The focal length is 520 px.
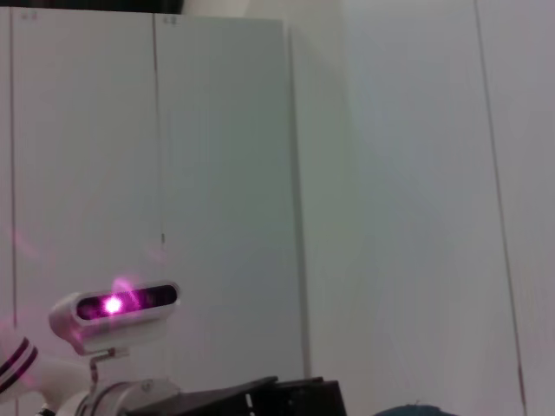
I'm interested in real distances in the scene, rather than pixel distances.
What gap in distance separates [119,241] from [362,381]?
69.1 centimetres

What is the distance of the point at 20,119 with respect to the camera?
1.311 metres

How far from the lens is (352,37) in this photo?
3.452 feet

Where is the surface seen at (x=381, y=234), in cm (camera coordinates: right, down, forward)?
(18.5, 4.5, 98.4)

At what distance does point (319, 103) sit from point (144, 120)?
0.468m

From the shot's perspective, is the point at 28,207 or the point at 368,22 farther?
the point at 28,207

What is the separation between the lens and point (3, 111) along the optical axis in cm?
130.3

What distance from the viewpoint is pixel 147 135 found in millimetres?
1375

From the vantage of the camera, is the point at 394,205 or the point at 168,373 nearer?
the point at 394,205

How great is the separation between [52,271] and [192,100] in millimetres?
560

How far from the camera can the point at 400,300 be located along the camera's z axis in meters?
0.932

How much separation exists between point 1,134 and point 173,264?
0.526 metres

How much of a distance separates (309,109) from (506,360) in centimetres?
80.2

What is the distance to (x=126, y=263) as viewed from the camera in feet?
4.412

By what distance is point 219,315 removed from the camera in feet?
4.546

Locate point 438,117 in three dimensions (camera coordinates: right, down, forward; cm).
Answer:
(23.4, -14.0, 79.7)

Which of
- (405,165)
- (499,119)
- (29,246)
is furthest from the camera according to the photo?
(29,246)

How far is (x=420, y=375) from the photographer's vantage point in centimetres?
88.1

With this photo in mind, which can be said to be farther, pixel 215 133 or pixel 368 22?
pixel 215 133

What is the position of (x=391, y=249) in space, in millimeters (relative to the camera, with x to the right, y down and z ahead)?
(196, 71, 954)

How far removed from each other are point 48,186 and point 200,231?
1.281 feet

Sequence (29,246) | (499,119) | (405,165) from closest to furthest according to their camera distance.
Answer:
(499,119), (405,165), (29,246)

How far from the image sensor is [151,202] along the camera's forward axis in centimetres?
136.7
